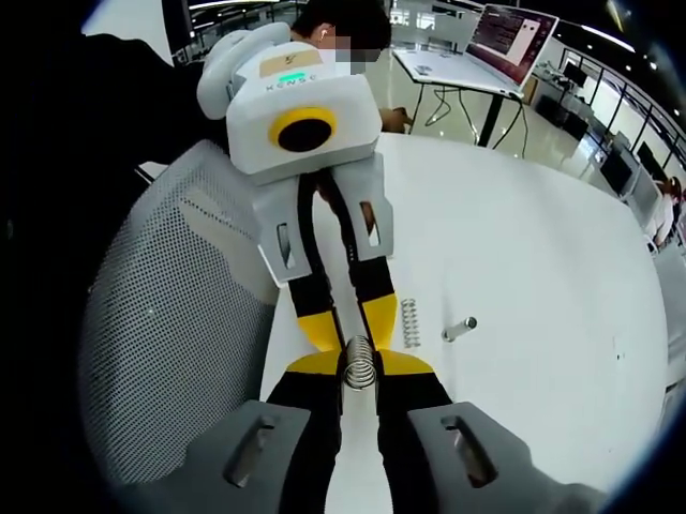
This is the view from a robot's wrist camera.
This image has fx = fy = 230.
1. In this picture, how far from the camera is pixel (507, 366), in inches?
7.7 in
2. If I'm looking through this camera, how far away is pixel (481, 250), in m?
0.279 m
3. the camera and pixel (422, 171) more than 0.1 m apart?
yep
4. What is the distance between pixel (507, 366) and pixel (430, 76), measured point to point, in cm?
48.9 cm
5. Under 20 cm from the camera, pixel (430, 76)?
nope
